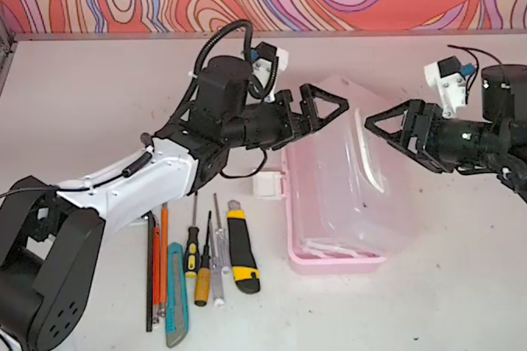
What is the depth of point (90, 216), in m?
0.49
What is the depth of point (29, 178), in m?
0.52
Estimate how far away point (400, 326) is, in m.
0.86
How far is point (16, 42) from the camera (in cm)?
124.5
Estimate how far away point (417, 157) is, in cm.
74.6
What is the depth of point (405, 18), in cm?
127.3
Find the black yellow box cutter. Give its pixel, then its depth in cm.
(247, 275), 88.7 cm
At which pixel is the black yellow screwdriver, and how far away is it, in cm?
(191, 254), 89.7 cm
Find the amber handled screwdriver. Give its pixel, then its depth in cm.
(202, 287), 86.6 cm
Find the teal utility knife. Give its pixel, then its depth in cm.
(177, 321), 83.9 cm
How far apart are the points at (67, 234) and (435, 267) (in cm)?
63.5
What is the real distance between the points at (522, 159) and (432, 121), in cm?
13.2
